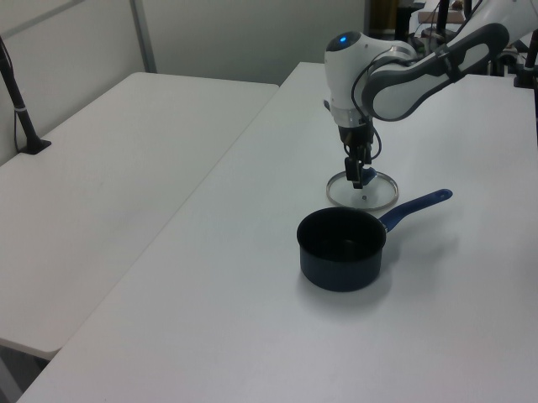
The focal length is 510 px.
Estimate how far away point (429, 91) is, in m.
0.899
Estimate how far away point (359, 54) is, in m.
0.969
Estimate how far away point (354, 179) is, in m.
1.131
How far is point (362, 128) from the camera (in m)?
1.078
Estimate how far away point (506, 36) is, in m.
0.840
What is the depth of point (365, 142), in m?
1.103
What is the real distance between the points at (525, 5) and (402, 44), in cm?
22.6
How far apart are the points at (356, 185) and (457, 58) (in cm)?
38.7
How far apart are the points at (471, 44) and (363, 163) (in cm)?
36.3
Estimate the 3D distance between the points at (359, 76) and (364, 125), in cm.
12.4
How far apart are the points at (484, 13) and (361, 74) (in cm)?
23.9
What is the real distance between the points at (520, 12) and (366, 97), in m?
0.278
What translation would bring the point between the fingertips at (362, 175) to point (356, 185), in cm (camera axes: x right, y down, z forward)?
-2.2, 2.5, -4.5
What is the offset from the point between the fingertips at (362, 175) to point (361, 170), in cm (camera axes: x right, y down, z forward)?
-1.6, -0.8, -6.8
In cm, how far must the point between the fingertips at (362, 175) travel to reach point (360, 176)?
7.1
